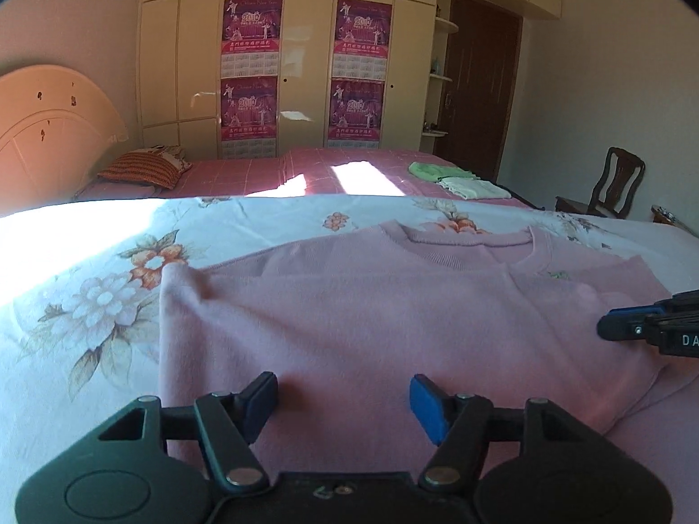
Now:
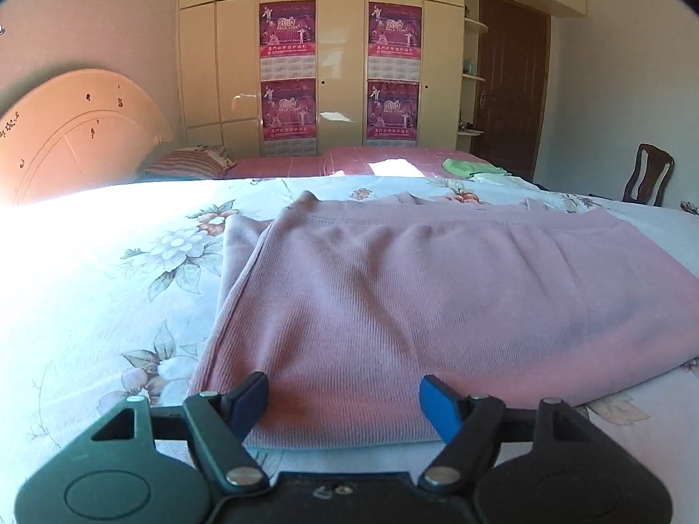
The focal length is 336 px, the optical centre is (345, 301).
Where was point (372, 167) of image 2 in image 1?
[335, 171]
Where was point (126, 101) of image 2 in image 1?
[80, 99]
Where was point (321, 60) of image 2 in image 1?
[284, 57]
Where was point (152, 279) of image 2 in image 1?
[73, 362]
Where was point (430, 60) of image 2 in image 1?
[397, 59]
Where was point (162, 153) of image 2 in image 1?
[116, 154]
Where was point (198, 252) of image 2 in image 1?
[130, 317]
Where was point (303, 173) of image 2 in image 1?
[261, 180]
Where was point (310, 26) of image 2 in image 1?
[275, 21]
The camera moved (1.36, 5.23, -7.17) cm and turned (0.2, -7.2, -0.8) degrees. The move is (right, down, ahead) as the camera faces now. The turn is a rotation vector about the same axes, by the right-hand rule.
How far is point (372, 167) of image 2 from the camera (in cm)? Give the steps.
Match in image 1: (335, 171)
Lens distortion: too large to triangulate
Depth ≈ 139.4 cm
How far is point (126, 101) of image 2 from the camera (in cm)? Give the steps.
Match in image 1: (80, 99)
Lens distortion: too large to triangulate
Depth ≈ 110.6 cm
